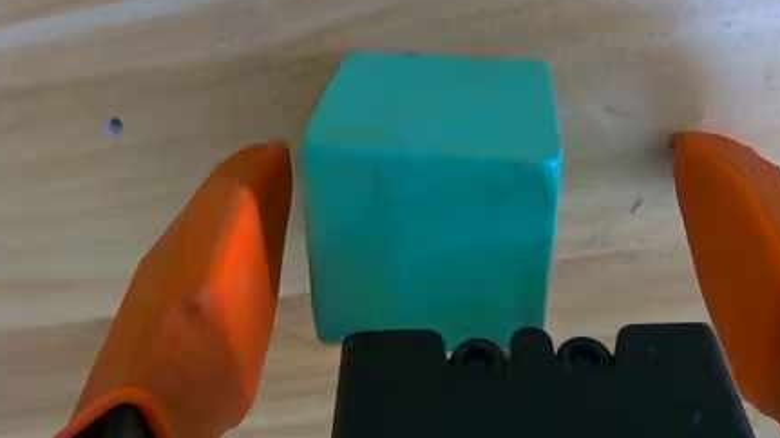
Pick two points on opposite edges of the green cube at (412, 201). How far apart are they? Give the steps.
Physical span ~ 3.9 cm
Opposite edges: (304, 201), (558, 201)
Apparent span = 558 - 304 = 254 px
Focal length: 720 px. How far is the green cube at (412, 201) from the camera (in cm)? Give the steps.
Depth = focal length * physical span / apparent span = 720 * 3.9 / 254 = 11.1 cm
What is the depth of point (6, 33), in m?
0.147
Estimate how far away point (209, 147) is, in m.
0.156
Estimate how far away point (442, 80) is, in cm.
13.1
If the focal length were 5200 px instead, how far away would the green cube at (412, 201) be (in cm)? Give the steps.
Depth = focal length * physical span / apparent span = 5200 * 3.9 / 254 = 79.8 cm
